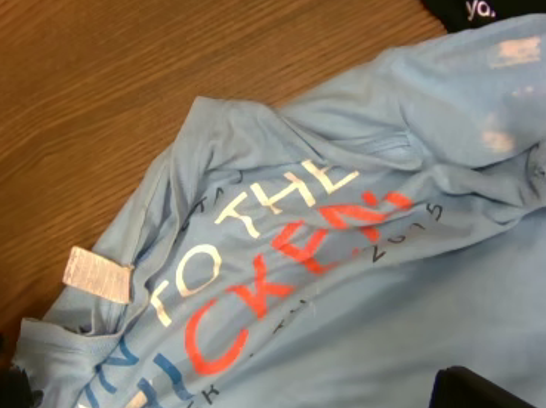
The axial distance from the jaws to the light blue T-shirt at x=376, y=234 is 0.20m.
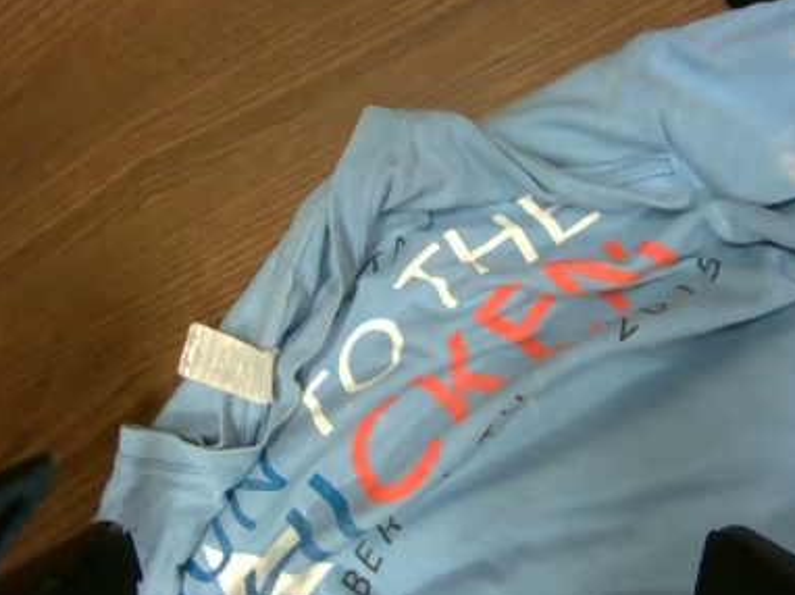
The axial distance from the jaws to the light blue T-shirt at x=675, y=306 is 0.19m.
